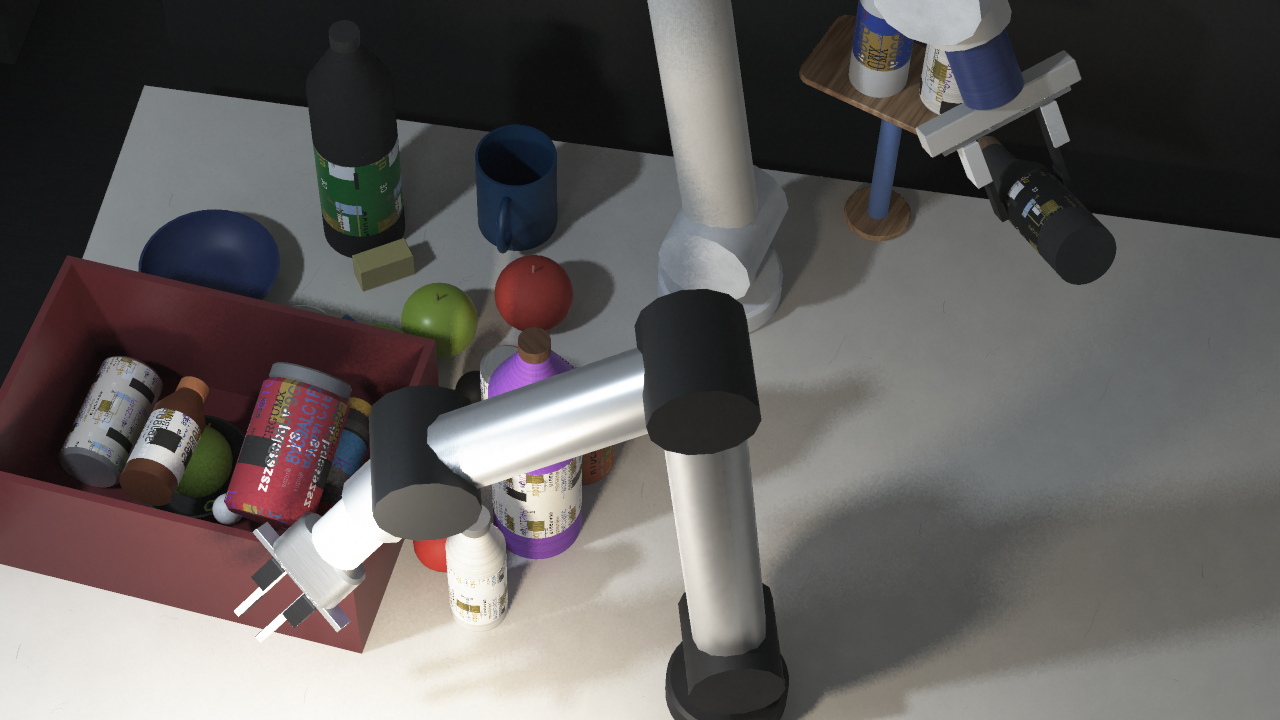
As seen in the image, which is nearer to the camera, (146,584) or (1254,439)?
(146,584)

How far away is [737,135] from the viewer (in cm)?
246.0

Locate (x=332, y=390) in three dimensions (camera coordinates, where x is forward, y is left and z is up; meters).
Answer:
(2.358, 0.288, -0.029)

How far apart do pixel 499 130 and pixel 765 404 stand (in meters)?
0.41

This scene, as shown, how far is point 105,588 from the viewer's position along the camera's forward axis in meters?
2.46

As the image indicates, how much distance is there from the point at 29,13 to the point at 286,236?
1575 millimetres

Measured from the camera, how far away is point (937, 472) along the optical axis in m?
2.56

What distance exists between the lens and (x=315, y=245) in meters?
2.71

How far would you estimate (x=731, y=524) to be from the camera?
2093 millimetres

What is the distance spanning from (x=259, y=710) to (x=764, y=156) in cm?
95.3

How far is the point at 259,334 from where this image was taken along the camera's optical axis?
249.2 cm

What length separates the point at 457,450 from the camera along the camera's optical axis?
202.9cm

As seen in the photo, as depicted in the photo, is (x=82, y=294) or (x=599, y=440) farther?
(x=82, y=294)

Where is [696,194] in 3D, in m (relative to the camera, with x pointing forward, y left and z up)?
(2.513, -0.056, 0.165)

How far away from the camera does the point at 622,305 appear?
2674 mm

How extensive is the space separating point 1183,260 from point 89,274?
1.16m

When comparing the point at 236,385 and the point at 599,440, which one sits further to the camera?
the point at 236,385

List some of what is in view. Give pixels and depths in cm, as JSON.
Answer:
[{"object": "block", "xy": [383, 264], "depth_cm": 265.6}]
